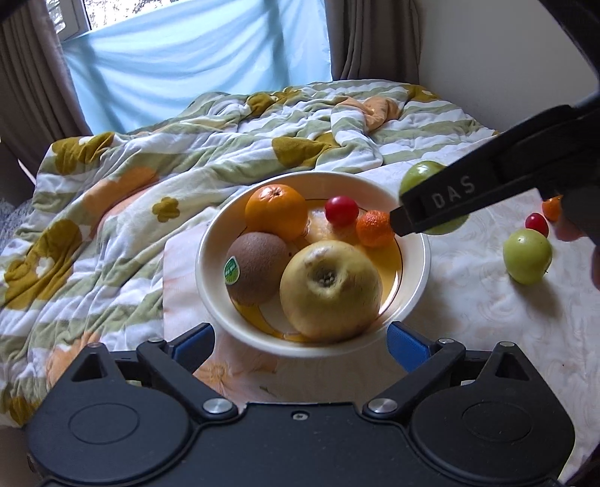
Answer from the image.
Seen from the camera, does reaching the small mandarin at (375,228) from its right put the hand between the kiwi and the small mandarin at (375,228)?
no
In the camera image, which one lacks the other on its right side: the kiwi or the small mandarin at (375,228)?
the small mandarin
A vertical line starts at the photo's centre and slides sideways. To cross the cream bowl at (209,239) before reaching a side edge, which way should it slide, right or left?
left
